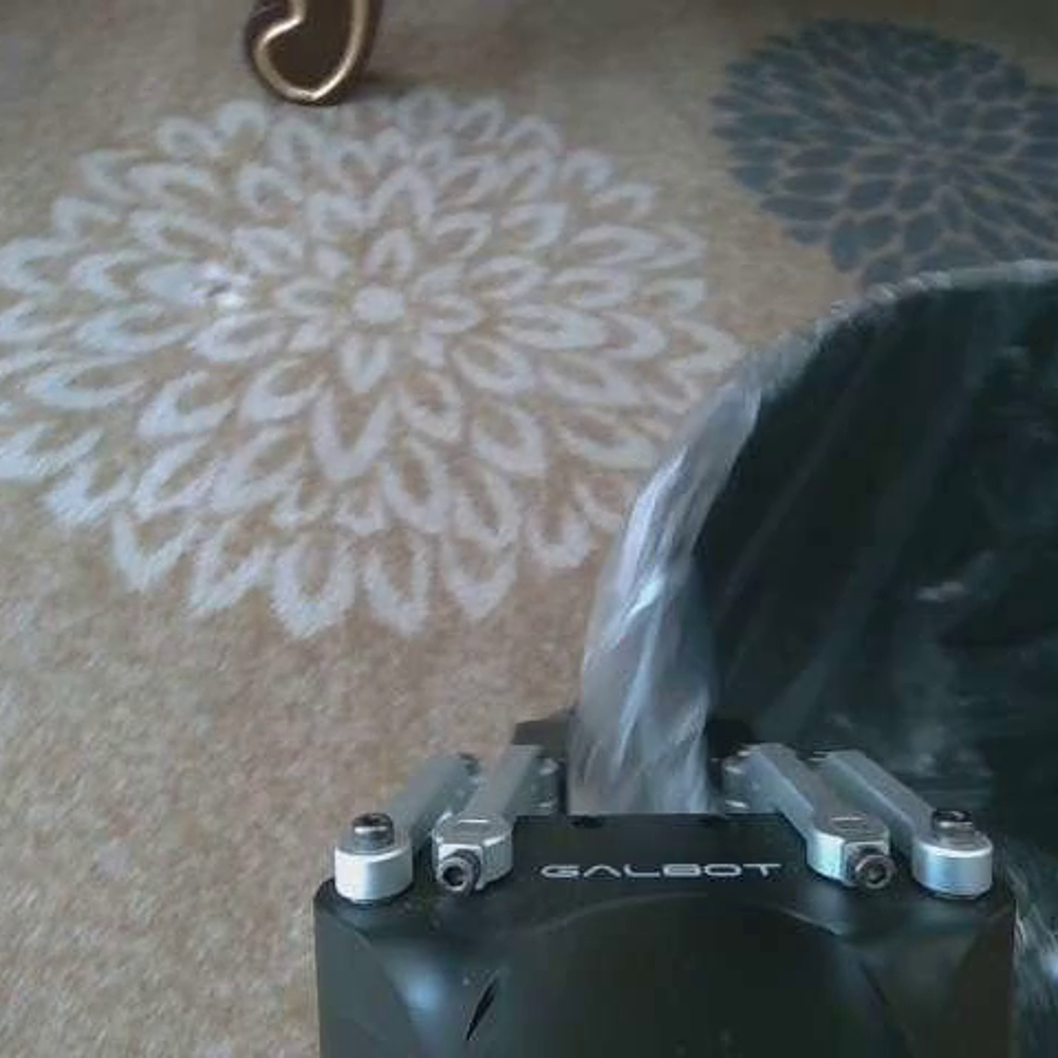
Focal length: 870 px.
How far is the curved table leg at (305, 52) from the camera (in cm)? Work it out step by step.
Actual span ≈ 8.3 cm
Endpoints: (247, 52), (369, 52)
Span in pixels = 369 − 247 = 122 px
Depth = focal length × actual span / span in pixels = 870 × 8.3 / 122 = 59.2 cm
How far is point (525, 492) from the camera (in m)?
0.485
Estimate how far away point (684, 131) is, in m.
0.669
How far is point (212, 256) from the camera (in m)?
0.536
